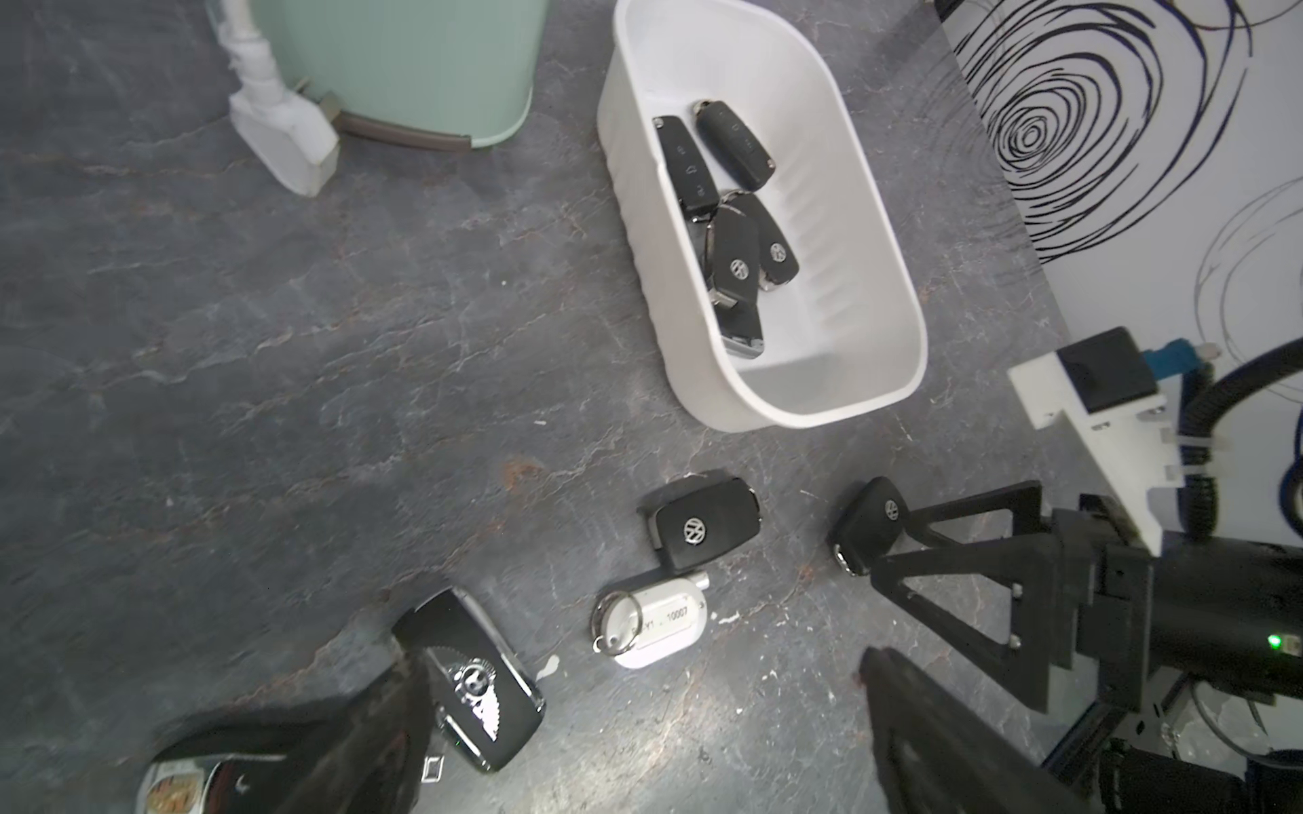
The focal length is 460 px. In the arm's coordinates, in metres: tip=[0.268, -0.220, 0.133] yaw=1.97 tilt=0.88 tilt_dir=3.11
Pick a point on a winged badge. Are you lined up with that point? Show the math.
Winged badge: pixel (477, 687)
Spot straight below the gripper: (519, 615)
Offset right in the picture ≈ -0.018 m
Offset up in the picture ≈ -0.022 m
Picture right, in the arm's axes = (cos(yaw), sin(yaw)) = (cos(1.97), sin(1.97)) = (-0.389, 0.921)
Picture up, in the arm's axes = (-sin(yaw), cos(yaw)) = (-0.921, -0.389)
Move = offset right * picture right + offset up * picture up = -0.018 * (-0.389, 0.921) + (-0.022) * (-0.921, -0.389) = (0.027, -0.008) m
New position = tip + move = (0.268, -0.220) + (0.027, -0.008) = (0.295, -0.228) m
Distance to move = sqrt(0.027^2 + (-0.008)^2) = 0.028 m
Lined up (within 0.02 m)? 0.028 >= 0.02, so no
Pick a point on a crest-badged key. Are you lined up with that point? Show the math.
Crest-badged key: pixel (187, 786)
Spot straight below the gripper: (519, 615)
Offset right in the picture ≈ -0.100 m
Offset up in the picture ≈ -0.040 m
Picture right, in the arm's axes = (cos(yaw), sin(yaw)) = (cos(1.97), sin(1.97)) = (-0.389, 0.921)
Picture up, in the arm's axes = (-sin(yaw), cos(yaw)) = (-0.921, -0.389)
Move = offset right * picture right + offset up * picture up = -0.100 * (-0.389, 0.921) + (-0.040) * (-0.921, -0.389) = (0.076, -0.077) m
New position = tip + move = (0.268, -0.220) + (0.076, -0.077) = (0.344, -0.297) m
Distance to move = sqrt(0.076^2 + (-0.077)^2) = 0.108 m
Lined up (within 0.02 m)? 0.108 >= 0.02, so no
